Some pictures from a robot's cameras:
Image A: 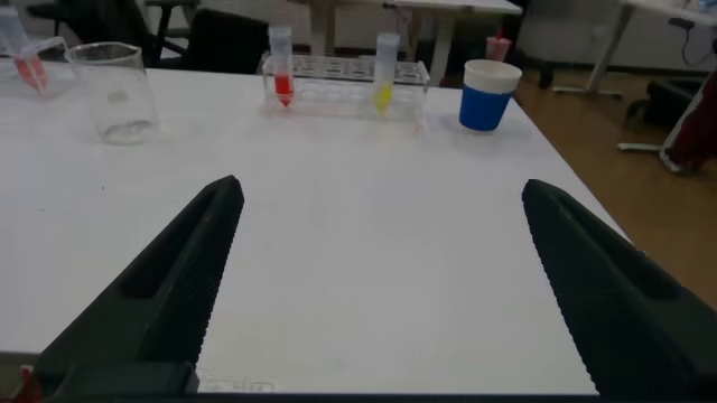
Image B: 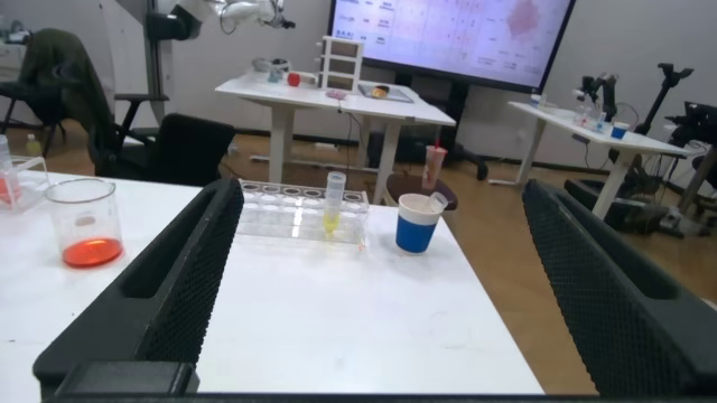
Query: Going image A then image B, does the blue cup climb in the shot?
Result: no
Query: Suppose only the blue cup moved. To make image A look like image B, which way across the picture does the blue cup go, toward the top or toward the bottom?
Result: toward the bottom
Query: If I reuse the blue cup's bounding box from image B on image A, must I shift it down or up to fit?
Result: up
